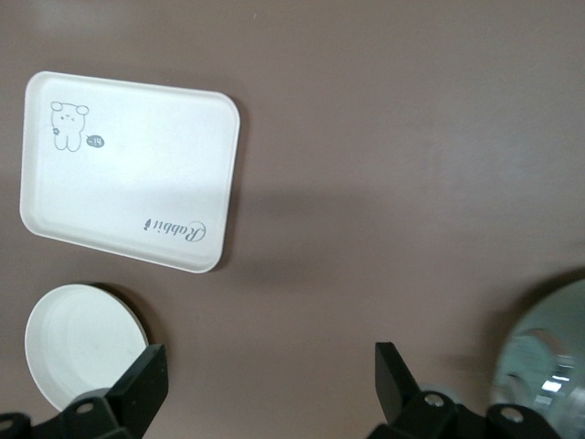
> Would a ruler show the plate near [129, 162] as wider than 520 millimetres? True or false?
false
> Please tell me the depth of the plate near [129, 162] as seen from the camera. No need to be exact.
Maybe 454 millimetres.
